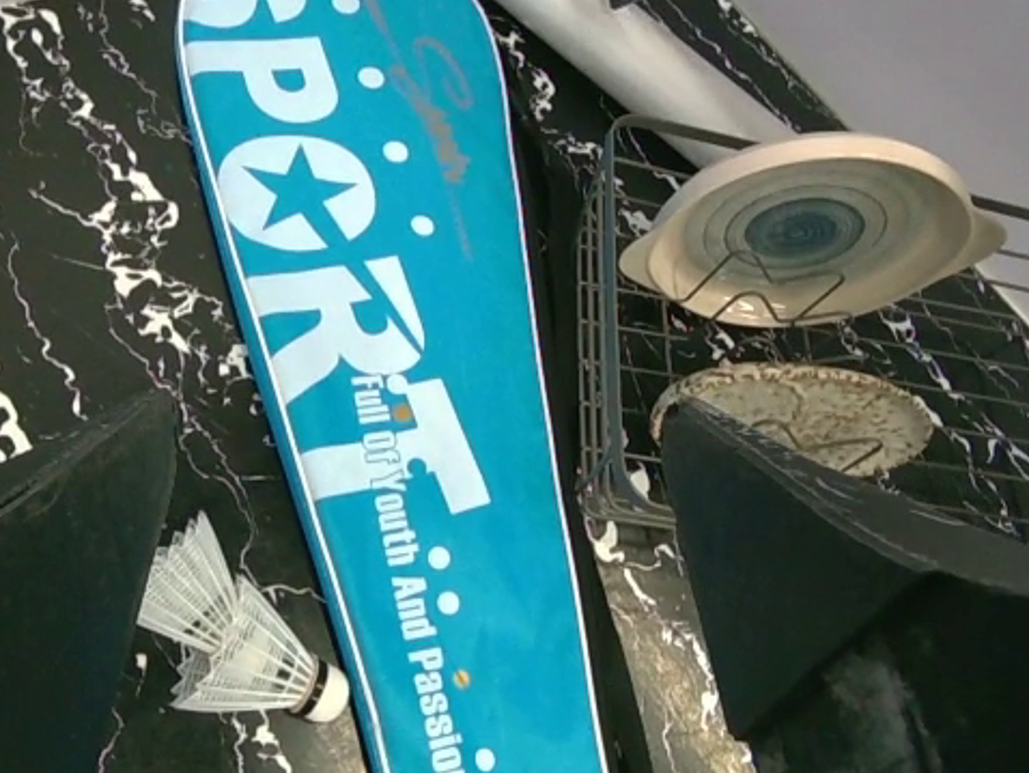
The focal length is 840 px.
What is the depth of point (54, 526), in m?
0.102
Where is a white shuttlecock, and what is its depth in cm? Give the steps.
Position in the image: (263, 668)
Edges: (220, 649), (330, 721)
Size in the image = √((330 - 220)² + (721 - 649)²) = 131 px
Real size ≈ 6.6 cm
Distance = focal length · real size / size in the image = 840 · 6.6 / 131 = 42.3 cm
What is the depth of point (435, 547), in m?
0.461
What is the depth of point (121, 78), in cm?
58.0
